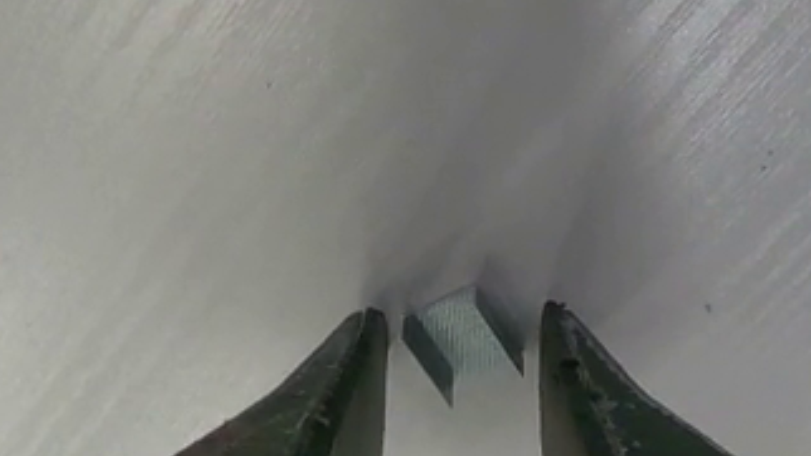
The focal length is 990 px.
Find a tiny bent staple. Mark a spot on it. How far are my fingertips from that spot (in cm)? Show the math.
Where the fingertips would meet: at (461, 331), depth ≈ 14.9 cm
Tiny bent staple: at (462, 338), depth ≈ 15.0 cm
Forward = object depth - fingertip depth = 15.0 - 14.9 = 0.1 cm
Right of the fingertips ≈ 0.0 cm
Down from the fingertips ≈ 0.1 cm
Distance = √(forward² + right² + down²) = √(0.1² + 0.0² + 0.1²) = 0.1 cm
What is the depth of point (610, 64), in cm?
13.1
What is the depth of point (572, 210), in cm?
14.1
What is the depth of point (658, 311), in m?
0.15
